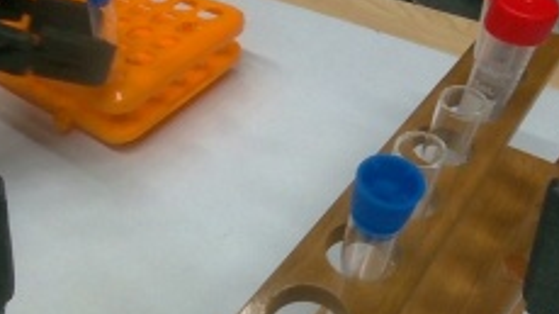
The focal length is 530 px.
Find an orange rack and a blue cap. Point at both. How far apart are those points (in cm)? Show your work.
Orange rack: at (181, 27), depth ≈ 34.8 cm
Blue cap: at (390, 181), depth ≈ 13.0 cm
Difference across the image ≈ 11.5 cm
Depth difference = 34.8 − 13.0 = 21.8 cm
Straight-line distance = √(difference across the image² + depth difference²) = √(11.5² + 21.8²) = 24.6 cm
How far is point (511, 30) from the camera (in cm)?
17.3
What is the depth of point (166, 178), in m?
0.310
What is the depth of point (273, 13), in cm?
44.7
